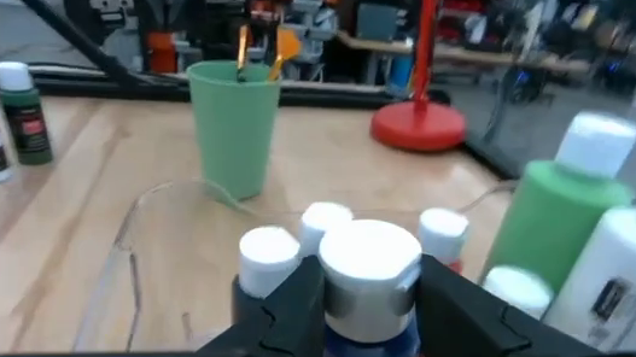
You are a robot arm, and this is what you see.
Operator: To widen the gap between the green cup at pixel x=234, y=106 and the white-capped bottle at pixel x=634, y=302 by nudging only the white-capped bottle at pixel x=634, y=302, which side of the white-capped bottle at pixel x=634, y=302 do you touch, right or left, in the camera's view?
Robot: Left.
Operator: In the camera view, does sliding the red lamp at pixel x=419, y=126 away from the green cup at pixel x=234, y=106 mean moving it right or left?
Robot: Right.
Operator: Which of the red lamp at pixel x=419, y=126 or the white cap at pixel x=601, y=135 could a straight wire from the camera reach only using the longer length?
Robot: The red lamp.
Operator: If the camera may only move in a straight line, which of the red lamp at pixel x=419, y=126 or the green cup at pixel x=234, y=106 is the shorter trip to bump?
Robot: The green cup.
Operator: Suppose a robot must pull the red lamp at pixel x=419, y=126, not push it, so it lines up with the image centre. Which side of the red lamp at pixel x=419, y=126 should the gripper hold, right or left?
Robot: Left.
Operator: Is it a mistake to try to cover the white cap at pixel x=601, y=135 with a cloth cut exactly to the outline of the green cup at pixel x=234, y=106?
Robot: No.
